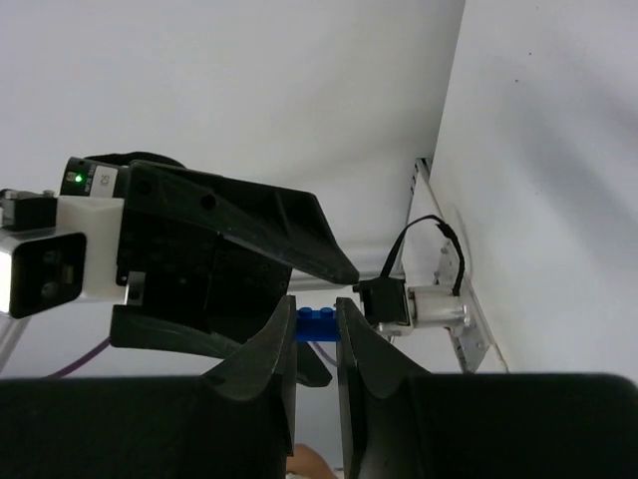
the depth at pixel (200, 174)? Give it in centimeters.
21.2 cm

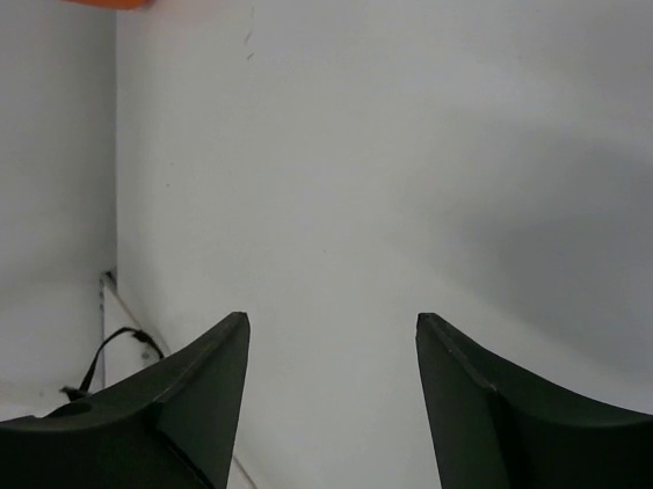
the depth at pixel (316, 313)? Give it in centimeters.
40.1 cm

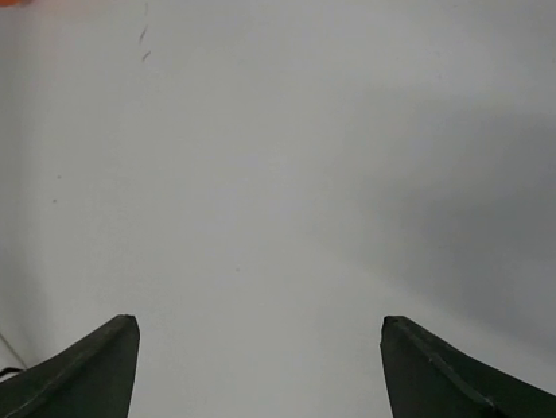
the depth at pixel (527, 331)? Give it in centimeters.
25.3 cm

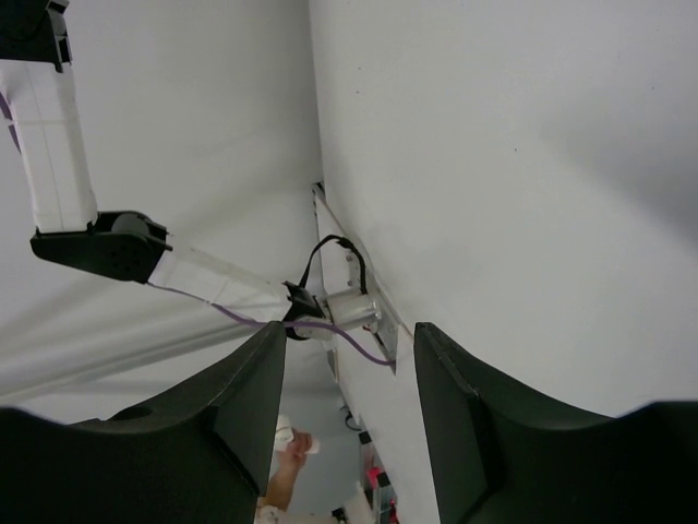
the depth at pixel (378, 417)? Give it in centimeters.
88.3 cm

